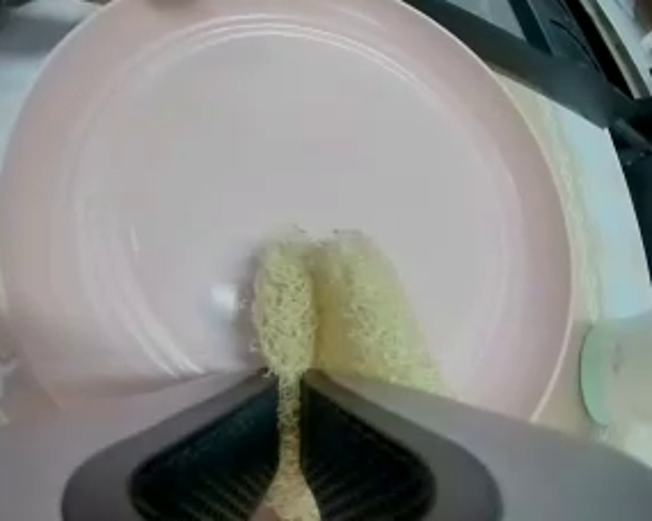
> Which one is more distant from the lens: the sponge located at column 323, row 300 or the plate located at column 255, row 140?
The plate, I'd say.
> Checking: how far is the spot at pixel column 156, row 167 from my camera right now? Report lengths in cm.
13.2cm, roughly.
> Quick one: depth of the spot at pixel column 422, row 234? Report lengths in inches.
6.7in, roughly.
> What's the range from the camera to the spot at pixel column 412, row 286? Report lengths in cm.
I'd estimate 16.2cm.
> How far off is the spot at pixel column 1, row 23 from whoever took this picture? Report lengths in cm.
Maybe 11.6cm.
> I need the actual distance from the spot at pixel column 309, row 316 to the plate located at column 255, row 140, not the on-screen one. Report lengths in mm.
The distance is about 87mm.
